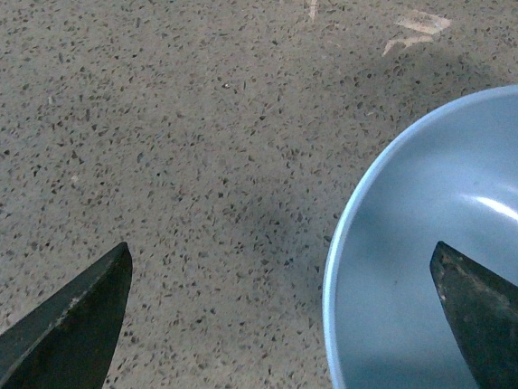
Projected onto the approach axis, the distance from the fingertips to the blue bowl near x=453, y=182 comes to 52 mm.
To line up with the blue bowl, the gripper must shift right.
